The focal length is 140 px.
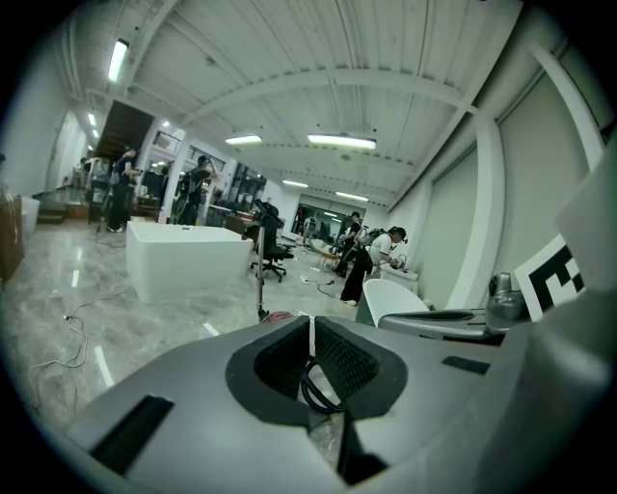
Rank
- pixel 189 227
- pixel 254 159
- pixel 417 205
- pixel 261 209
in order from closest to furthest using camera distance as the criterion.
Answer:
pixel 261 209
pixel 189 227
pixel 417 205
pixel 254 159

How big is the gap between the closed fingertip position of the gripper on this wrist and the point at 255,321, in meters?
1.40

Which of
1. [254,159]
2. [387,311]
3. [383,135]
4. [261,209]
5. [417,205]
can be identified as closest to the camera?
[261,209]

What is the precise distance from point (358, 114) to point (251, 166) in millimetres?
4220

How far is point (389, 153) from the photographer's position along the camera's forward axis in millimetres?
2390

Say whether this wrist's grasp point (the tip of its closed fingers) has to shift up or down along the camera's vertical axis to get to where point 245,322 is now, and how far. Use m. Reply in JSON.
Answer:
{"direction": "down", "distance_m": 0.655}

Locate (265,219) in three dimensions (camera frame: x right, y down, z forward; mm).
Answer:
(-283, -158, 893)

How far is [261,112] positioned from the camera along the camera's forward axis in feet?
7.03

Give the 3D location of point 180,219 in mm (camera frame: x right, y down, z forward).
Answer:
(-2381, -458, 2145)

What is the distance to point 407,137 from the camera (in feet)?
5.79

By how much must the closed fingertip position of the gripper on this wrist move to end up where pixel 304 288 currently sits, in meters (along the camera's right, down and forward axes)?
(-0.107, 0.670, 2.189)

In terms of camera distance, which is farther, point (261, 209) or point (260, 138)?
point (260, 138)

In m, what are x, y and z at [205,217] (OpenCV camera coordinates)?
(-3.620, -0.931, 4.389)

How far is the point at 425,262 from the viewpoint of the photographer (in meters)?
1.89

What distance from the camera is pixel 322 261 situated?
4597 mm

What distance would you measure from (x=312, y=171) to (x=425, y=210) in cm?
373.3

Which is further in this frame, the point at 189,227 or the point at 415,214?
the point at 415,214

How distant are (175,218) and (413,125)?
13.803 ft

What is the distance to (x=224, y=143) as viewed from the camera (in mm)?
3622

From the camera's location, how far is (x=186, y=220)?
2210 millimetres

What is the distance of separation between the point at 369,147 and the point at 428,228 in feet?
5.48

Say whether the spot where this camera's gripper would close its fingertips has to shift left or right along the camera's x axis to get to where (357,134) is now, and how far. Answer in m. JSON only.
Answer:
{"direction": "right", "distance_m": 0.834}

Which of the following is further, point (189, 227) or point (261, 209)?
point (189, 227)

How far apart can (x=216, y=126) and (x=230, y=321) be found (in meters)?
4.42

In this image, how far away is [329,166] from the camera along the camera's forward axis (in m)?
3.97

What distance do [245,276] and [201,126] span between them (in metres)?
4.24

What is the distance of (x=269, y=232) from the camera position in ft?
7.08
